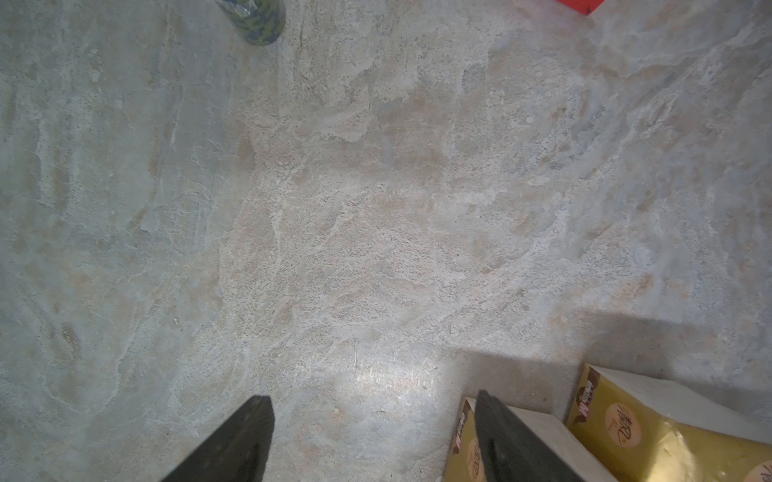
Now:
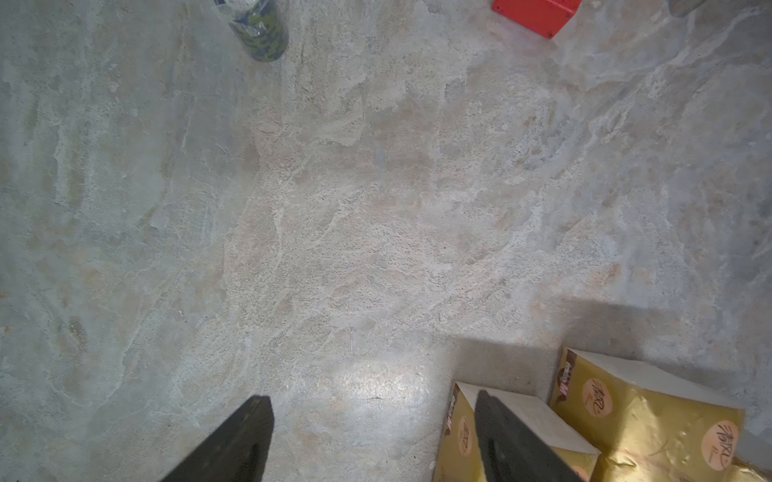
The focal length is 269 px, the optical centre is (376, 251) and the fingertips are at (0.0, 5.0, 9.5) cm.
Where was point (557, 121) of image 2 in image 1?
[591, 113]
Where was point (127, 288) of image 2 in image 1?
[119, 294]
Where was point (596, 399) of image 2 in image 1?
[622, 426]
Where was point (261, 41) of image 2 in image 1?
[253, 22]
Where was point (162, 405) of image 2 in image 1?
[160, 413]
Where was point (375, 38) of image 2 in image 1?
[384, 16]
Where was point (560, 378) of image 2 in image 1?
[579, 397]
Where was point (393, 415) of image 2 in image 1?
[398, 430]
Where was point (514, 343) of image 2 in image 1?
[531, 358]
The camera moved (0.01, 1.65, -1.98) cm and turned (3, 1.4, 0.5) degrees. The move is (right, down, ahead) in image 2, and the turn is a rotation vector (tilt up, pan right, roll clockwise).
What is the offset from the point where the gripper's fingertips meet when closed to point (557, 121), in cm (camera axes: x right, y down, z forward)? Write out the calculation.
In image 1: (591, 113)
Lens distortion: small
With the camera's turn undone = (591, 113) rotated by (-3, -1.4, -0.5) degrees = (574, 131)
Shift in x = 574 - 557 = 17 px
Pixels from centre = 574 - 376 = 198 px
Depth = (focal length × move right - pixels from centre × move ahead) / shift = (269 × 0.01 - 198 × (-1.98)) / 17 = (2.69 - (-392.04)) / 17 = 394.73 / 17 = 23.2 cm
Right of the camera ≈ 15.6 cm
Down from the camera ≈ -10.5 cm
From the fingertips = (right, down, depth) - fingertips = (15.6, -10.5, 23.2) - (0.0, 5.0, 9.5) = (15.6, -15.5, 13.7) cm
Is that point where the fingertips would close? no
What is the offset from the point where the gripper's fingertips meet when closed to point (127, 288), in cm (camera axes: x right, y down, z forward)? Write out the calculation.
In image 1: (119, 294)
Lens distortion: small
With the camera's turn undone = (119, 294) rotated by (-3, -1.4, -0.5) degrees = (104, 312)
Shift in y = 312 - 288 = 24 px
Pixels from centre = 312 - 251 = 61 px
Depth = (focal length × move down - pixels from centre × move ahead) / shift = (269 × 1.65 - 61 × (-1.98)) / 24 = (443.85 - (-120.78)) / 24 = 564.63 / 24 = 23.5 cm
Right of the camera ≈ -21.8 cm
Down from the camera ≈ 3.0 cm
From the fingertips = (right, down, depth) - fingertips = (-21.8, 3.0, 23.5) - (0.0, 5.0, 9.5) = (-21.8, -2.0, 14.0) cm
Is that point where the fingertips would close? no
